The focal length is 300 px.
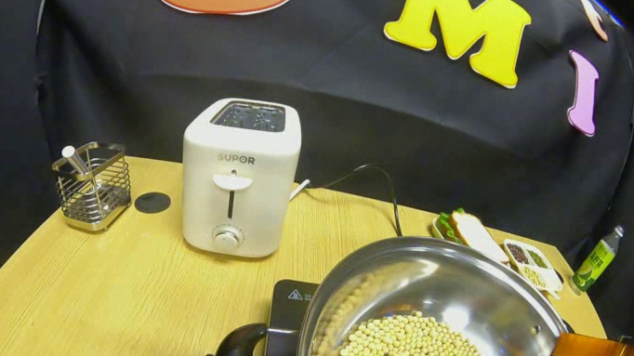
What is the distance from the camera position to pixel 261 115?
0.37 meters

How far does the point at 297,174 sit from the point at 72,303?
0.48 m

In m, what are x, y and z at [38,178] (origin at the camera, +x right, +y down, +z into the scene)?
(-0.593, -0.042, 0.438)

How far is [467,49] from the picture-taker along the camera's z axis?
1.716ft

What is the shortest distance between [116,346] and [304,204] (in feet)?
1.16

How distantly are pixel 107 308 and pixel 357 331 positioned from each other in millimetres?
229

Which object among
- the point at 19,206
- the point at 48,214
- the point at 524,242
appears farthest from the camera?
the point at 524,242

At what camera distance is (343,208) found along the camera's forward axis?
49.4 cm

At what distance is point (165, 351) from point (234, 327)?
0.07 meters

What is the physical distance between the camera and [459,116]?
1.903 feet

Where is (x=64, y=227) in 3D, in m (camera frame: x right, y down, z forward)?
(-0.321, 0.054, 0.276)

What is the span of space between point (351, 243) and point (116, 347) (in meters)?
0.33

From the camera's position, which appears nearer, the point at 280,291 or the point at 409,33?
the point at 280,291

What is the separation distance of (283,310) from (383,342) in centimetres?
8.8

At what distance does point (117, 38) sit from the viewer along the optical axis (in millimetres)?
427

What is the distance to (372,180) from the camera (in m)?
0.62

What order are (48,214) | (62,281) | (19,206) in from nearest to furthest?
(62,281) → (19,206) → (48,214)

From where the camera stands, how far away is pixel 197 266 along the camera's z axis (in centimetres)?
28.9

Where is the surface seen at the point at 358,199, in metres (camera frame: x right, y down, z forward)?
(0.077, 0.043, 0.543)

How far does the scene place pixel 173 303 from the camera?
0.23 m

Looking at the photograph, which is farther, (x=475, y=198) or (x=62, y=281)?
(x=475, y=198)

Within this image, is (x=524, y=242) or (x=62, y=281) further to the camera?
(x=524, y=242)

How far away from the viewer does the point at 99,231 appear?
11.46 inches
